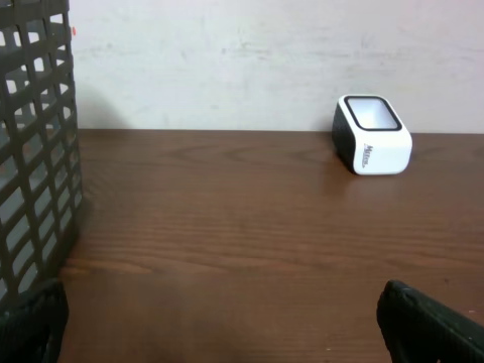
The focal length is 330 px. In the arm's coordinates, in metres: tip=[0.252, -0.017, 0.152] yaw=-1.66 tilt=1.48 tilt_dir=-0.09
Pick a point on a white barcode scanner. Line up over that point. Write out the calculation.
White barcode scanner: pixel (370, 134)
Where the gripper would land: below the image
Offset right in the image ≈ 0.216 m
Offset up in the image ≈ 0.370 m
Image right, in the arm's axes = (cos(yaw), sin(yaw)) = (cos(-1.66), sin(-1.66)) = (-0.089, -0.996)
Image up, in the arm's axes = (-sin(yaw), cos(yaw)) = (0.996, -0.089)
Move = offset right * image right + offset up * image up = 0.216 * (-0.089, -0.996) + 0.370 * (0.996, -0.089) = (0.349, -0.248) m
New position = tip + move = (0.252, -0.017) + (0.349, -0.248) = (0.601, -0.265) m
Length of the move = sqrt(0.349^2 + (-0.248)^2) = 0.428 m
Lined up before the move (within 0.02 m)? 0.428 >= 0.02, so no
